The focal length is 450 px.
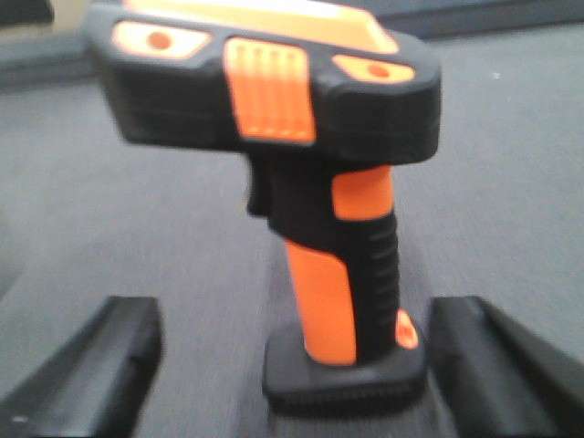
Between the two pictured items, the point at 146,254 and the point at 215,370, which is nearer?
the point at 215,370

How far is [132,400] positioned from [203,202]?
308 mm

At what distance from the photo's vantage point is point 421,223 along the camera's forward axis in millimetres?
323

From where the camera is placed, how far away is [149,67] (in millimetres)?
121

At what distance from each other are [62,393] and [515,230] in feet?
0.97

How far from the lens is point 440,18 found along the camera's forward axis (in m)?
0.66

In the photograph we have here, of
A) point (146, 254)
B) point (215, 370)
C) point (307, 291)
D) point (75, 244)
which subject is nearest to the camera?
point (307, 291)

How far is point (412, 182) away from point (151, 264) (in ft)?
0.69

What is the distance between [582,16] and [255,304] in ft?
2.18

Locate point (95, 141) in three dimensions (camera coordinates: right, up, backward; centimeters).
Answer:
(-22.8, 7.4, -52.7)

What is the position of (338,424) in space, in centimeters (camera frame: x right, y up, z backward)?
(2.2, -10.0, -20.9)

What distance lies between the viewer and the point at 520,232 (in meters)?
0.30

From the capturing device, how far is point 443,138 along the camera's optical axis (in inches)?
16.67

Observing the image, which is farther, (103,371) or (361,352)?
(361,352)

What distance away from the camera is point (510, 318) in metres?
0.09

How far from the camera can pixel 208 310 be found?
0.914ft

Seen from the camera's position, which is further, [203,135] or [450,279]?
[450,279]

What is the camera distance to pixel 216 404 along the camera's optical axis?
0.23 metres

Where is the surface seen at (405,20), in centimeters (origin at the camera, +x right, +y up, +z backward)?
(16.6, 27.2, -66.6)

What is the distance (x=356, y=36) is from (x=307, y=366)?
0.480 ft

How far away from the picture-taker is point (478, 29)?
667 millimetres

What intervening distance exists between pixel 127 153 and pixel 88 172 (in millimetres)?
46

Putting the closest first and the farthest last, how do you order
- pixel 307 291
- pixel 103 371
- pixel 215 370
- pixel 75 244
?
pixel 103 371 < pixel 307 291 < pixel 215 370 < pixel 75 244
